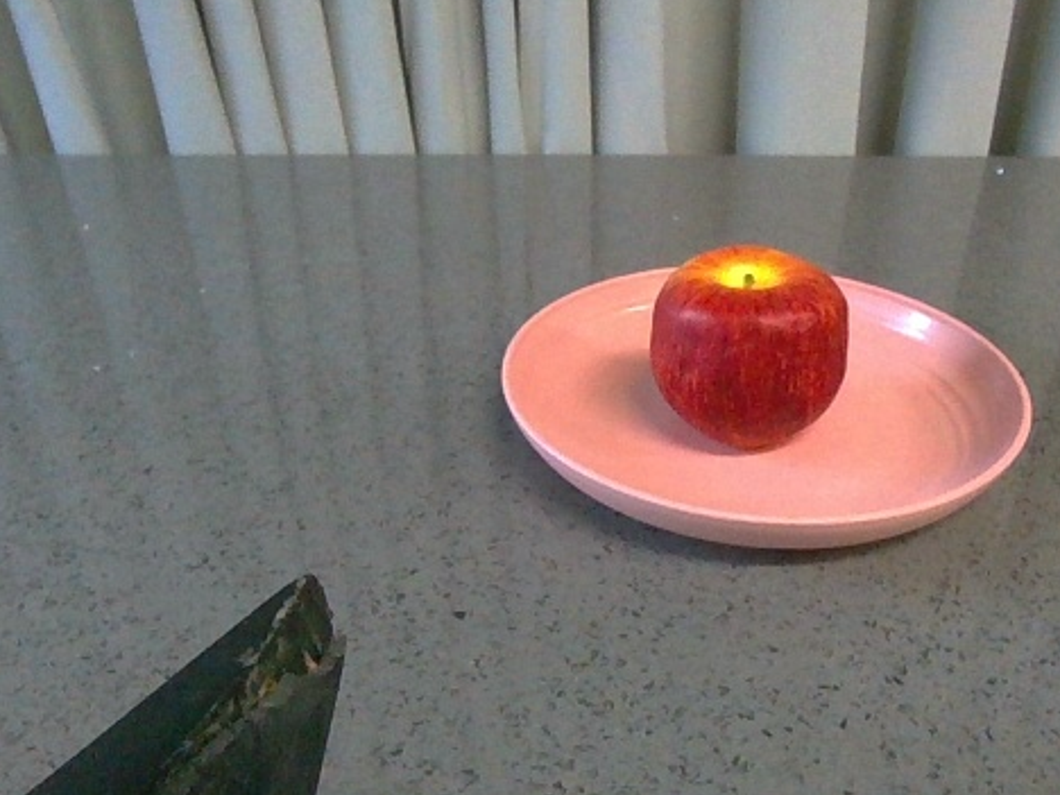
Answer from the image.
Input: Give your best guess for how wide the apple is. Tell me briefly.
Output: Best guess: 68 millimeters.
Input: Need to know the nearer one: the apple or the plate. Tell me briefly.
Output: The apple is closest.
